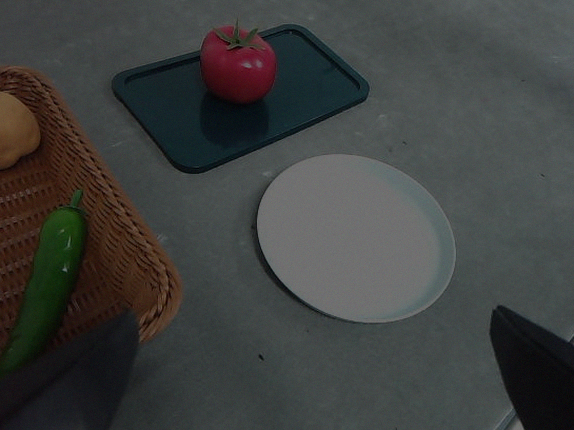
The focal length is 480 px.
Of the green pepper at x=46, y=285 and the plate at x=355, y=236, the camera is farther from the plate.
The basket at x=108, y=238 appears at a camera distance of 36.6 cm.
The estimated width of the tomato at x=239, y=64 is 8.0 cm.
